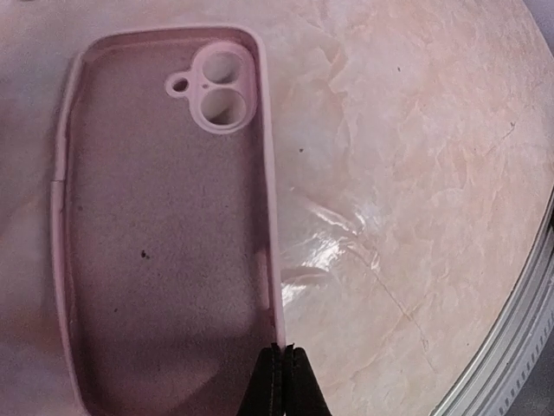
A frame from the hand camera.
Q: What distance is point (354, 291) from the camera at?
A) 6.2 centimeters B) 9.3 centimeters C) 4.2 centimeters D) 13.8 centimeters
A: D) 13.8 centimeters
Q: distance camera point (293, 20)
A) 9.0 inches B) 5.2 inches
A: B) 5.2 inches
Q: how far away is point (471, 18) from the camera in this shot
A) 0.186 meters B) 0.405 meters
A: A) 0.186 meters
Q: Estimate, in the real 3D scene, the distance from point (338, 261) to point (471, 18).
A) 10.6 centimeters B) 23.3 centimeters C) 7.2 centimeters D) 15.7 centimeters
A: B) 23.3 centimeters
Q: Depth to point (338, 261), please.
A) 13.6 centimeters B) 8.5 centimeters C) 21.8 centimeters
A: A) 13.6 centimeters
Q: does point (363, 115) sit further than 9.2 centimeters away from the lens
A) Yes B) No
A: A) Yes
